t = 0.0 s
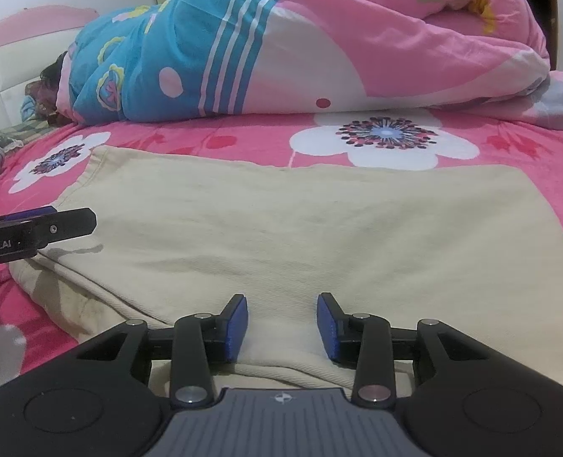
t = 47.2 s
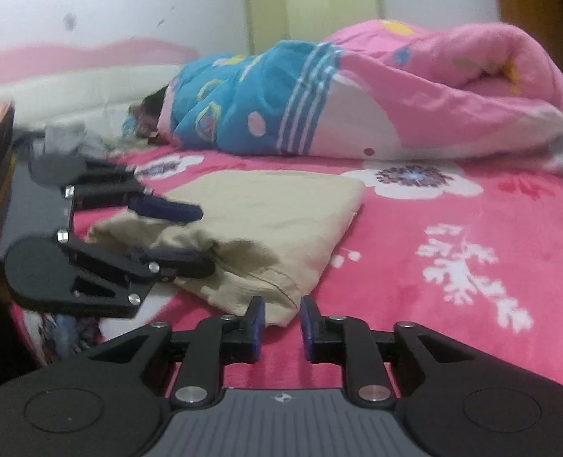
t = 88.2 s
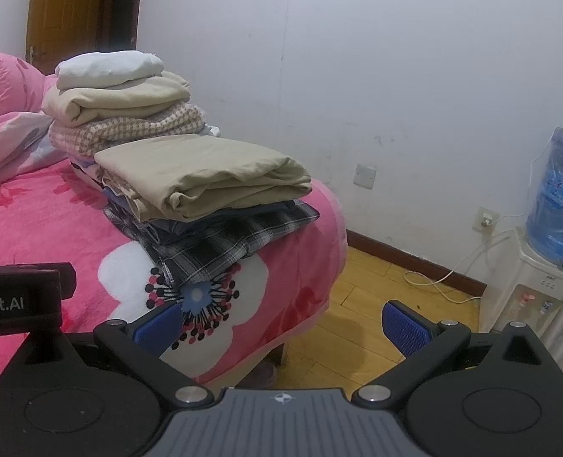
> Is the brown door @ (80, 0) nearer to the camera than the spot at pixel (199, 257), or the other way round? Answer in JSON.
{"estimate": "spot at pixel (199, 257)"}
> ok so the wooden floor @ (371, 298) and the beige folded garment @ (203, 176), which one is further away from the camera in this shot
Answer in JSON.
{"estimate": "wooden floor"}
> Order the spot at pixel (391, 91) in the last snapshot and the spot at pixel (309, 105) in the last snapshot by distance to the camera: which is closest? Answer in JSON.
{"estimate": "spot at pixel (391, 91) in the last snapshot"}
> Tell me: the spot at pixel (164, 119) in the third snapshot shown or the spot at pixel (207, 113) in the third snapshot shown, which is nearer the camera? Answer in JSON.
{"estimate": "spot at pixel (164, 119) in the third snapshot shown"}
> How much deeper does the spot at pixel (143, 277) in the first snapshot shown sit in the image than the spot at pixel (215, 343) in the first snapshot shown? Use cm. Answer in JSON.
{"estimate_cm": 6.4}
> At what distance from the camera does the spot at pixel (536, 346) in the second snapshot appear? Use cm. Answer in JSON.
{"estimate_cm": 13.7}
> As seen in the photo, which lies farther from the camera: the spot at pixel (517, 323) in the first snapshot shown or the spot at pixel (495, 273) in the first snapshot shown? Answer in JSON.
{"estimate": "spot at pixel (495, 273) in the first snapshot shown"}
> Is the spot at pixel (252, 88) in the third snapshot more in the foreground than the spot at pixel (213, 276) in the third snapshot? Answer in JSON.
{"estimate": false}
